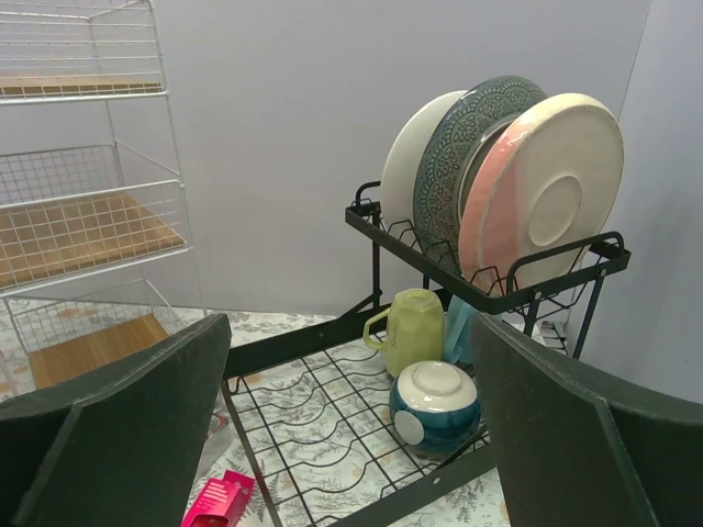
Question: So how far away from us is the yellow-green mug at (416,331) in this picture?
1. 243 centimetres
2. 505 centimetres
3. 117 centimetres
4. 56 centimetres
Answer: 4

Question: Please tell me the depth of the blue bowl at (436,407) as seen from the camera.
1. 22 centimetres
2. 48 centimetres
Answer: 2

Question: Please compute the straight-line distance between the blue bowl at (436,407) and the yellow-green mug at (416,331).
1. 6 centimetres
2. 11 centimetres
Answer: 2

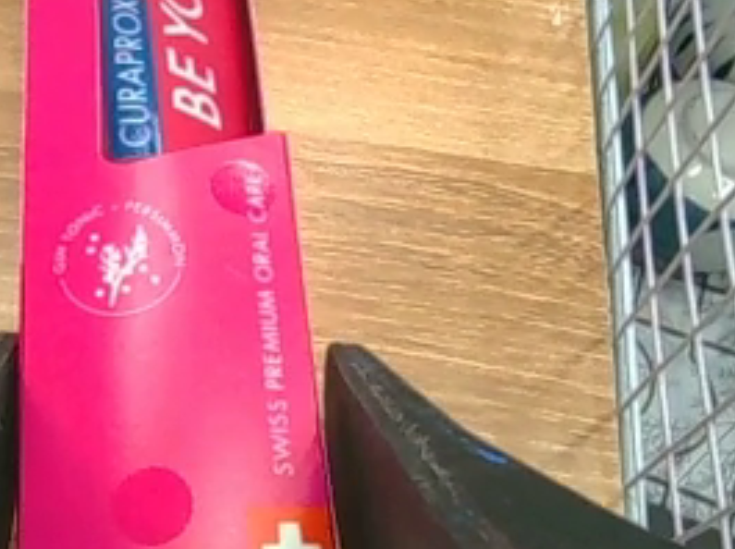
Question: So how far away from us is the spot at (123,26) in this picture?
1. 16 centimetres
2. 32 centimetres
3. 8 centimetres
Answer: 1

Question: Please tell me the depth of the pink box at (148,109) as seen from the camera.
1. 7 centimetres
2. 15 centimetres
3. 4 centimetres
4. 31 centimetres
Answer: 2

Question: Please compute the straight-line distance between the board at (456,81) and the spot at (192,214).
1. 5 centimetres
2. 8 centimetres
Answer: 2

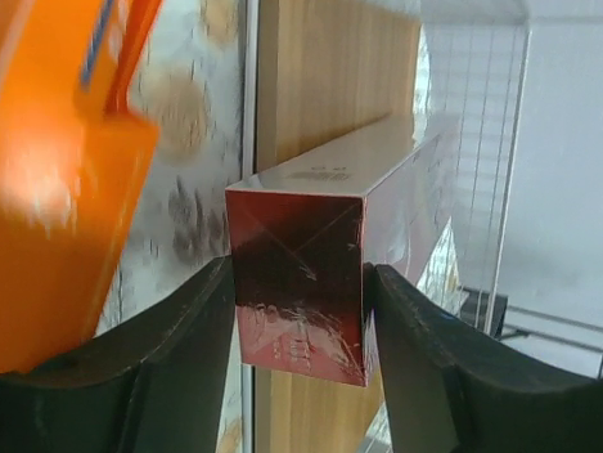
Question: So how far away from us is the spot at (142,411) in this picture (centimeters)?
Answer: 7 centimetres

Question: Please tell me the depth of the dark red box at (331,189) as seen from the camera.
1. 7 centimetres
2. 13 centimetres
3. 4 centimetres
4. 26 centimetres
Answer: 2

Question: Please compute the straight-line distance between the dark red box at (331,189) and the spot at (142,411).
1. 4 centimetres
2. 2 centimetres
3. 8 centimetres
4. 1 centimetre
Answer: 3

